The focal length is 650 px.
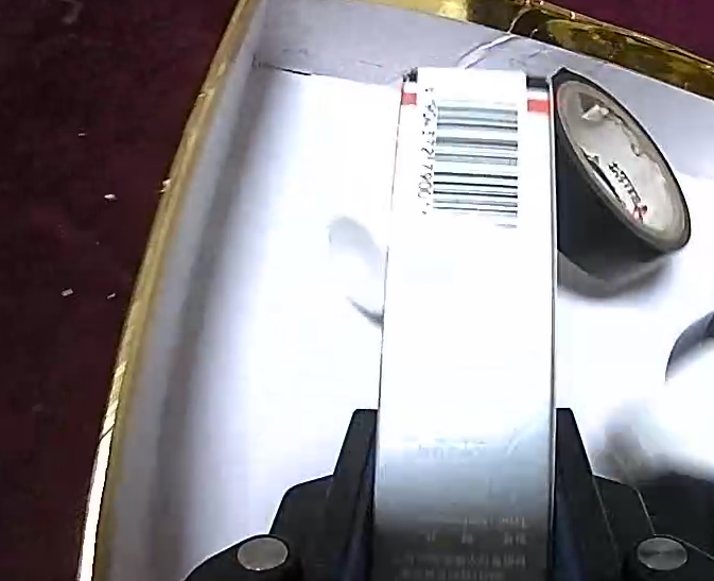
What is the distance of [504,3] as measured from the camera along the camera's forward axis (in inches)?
6.05

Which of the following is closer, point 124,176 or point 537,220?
point 537,220

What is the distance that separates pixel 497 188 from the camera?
0.098 meters

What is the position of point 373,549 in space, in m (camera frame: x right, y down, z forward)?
(0.002, 0.038, 0.090)

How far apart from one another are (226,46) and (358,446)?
88mm

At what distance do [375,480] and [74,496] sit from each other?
0.219 ft

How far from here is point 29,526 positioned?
0.374 feet

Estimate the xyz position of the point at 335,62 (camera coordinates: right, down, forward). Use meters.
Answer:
(-0.007, -0.062, 0.170)

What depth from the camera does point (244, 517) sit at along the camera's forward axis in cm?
12.6

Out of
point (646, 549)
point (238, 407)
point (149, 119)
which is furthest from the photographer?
point (149, 119)

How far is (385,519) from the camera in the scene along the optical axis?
90 millimetres

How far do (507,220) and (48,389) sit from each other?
98 millimetres

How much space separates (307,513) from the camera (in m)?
0.089

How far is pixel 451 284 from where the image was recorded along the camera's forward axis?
95mm

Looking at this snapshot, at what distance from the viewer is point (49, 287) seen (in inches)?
5.29

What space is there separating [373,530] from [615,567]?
3.5cm

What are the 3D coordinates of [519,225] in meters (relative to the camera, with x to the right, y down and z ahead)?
(0.024, -0.010, 0.096)

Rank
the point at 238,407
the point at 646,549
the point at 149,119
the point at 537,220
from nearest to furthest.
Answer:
the point at 646,549, the point at 537,220, the point at 238,407, the point at 149,119

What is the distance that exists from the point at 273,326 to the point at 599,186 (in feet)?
0.264

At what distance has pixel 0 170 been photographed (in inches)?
5.57

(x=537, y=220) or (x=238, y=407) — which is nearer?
(x=537, y=220)

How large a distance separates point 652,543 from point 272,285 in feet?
0.324

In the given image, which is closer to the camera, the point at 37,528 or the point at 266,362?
the point at 37,528
